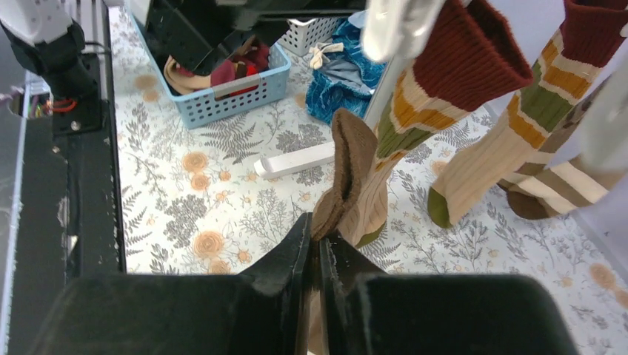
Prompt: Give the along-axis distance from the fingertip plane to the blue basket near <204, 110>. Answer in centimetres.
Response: 35 cm or so.

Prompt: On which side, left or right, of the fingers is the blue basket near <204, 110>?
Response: Easy: left.

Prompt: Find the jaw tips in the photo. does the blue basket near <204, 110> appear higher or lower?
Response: The blue basket near <204, 110> is higher in the photo.

